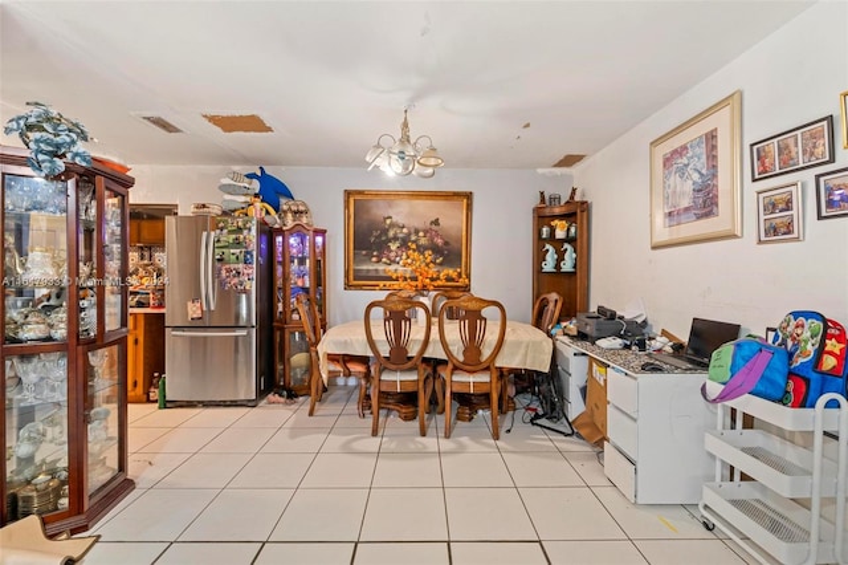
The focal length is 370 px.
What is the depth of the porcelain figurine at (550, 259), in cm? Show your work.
Edges: (550, 244), (547, 272)
True span ≈ 30.6 cm
Apparent span = sqrt((550 - 547)^2 + (272 - 244)^2) = 28 px
Distance = focal length * true span / apparent span = 370 * 30.6 / 28 = 404.4 cm
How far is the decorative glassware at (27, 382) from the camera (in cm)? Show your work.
Edges: (28, 355), (31, 404)
True span ≈ 23.4 cm
Apparent span = sqrt((31 - 28)^2 + (404 - 355)^2) = 49 px
Distance = focal length * true span / apparent span = 370 * 23.4 / 49 = 176.7 cm
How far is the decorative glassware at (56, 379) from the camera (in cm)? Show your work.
Edges: (52, 352), (64, 400)
True span ≈ 24.2 cm
Apparent span = sqrt((64 - 52)^2 + (400 - 352)^2) = 49 px
Distance = focal length * true span / apparent span = 370 * 24.2 / 49 = 182.7 cm
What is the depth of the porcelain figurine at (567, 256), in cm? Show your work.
Edges: (568, 242), (565, 272)
True span ≈ 31.8 cm
Apparent span = sqrt((568 - 565)^2 + (272 - 242)^2) = 30 px
Distance = focal length * true span / apparent span = 370 * 31.8 / 30 = 392.2 cm
